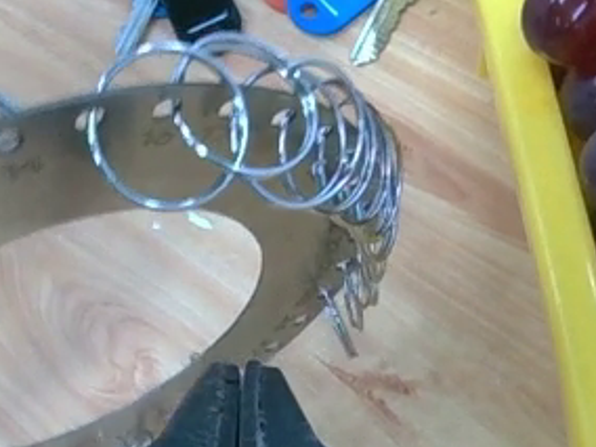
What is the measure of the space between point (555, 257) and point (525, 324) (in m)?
0.06

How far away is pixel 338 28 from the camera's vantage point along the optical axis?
0.29m

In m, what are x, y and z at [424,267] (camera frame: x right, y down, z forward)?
(0.035, 0.013, 0.256)

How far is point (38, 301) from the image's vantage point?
0.27 m

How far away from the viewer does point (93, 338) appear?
260mm

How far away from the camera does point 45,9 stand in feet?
1.04

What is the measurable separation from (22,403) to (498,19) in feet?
0.54

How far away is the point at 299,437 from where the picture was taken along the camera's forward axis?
10.5 centimetres

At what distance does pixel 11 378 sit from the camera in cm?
25.9

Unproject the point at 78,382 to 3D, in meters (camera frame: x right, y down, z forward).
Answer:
(-0.064, 0.046, 0.255)

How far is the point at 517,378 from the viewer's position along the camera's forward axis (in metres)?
0.24

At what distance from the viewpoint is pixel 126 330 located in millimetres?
260

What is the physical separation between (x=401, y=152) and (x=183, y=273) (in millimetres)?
74

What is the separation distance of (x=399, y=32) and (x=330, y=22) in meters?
0.02

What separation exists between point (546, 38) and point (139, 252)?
135mm

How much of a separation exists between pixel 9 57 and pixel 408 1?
13.6cm

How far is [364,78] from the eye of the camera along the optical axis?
0.29 meters

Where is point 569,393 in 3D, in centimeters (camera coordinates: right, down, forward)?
(5.3, 3.3, 17.7)
